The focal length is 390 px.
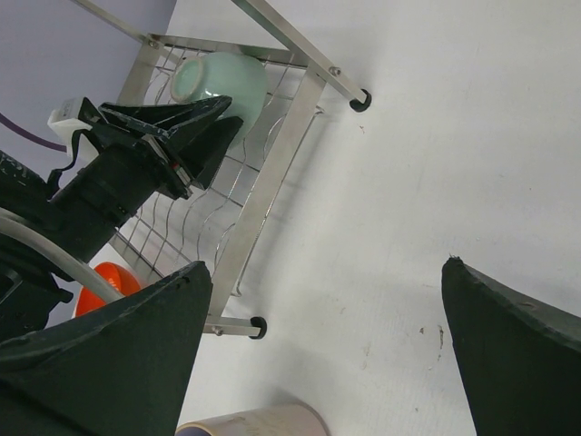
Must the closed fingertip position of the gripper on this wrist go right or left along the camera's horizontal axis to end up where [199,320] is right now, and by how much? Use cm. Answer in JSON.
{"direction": "left", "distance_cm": 4.3}

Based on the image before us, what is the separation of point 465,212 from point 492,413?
238mm

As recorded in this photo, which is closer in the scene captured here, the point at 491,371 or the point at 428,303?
the point at 491,371

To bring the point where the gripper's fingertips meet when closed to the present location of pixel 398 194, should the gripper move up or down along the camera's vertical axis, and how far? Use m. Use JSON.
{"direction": "up", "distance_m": 0.039}

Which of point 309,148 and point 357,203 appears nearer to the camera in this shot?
point 357,203

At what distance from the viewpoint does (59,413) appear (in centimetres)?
7.0

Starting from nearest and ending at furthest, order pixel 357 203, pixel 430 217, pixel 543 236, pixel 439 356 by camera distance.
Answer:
pixel 543 236
pixel 439 356
pixel 430 217
pixel 357 203

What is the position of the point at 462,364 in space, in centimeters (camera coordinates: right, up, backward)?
(5.5, -4.7, -12.1)

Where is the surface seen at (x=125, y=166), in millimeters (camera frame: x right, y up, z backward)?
(-143, 45, -353)

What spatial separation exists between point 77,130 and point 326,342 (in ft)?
0.955

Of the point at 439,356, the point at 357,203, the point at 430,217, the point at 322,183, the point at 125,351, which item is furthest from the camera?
the point at 322,183

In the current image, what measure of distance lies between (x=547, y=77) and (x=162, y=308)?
33.3cm

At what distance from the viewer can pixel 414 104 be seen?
36.7cm

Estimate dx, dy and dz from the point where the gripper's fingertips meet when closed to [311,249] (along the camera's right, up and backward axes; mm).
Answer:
(10, -15, -258)

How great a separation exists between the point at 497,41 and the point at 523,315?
329 millimetres

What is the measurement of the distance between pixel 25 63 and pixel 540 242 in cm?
75.7

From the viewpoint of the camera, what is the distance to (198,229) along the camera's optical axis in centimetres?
50.8

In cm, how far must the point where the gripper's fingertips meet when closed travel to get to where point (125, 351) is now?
7.7

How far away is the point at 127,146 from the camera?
0.348 metres

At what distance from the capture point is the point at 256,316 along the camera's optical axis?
433 mm

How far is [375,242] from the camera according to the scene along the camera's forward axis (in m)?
0.360

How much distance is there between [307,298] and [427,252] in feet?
0.435

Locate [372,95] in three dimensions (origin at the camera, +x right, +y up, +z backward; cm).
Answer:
(8.5, 12.8, -40.2)

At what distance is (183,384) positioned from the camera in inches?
4.90

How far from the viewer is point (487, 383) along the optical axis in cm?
10.2

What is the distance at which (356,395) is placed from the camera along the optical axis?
1.100 feet

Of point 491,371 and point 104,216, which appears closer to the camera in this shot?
point 491,371
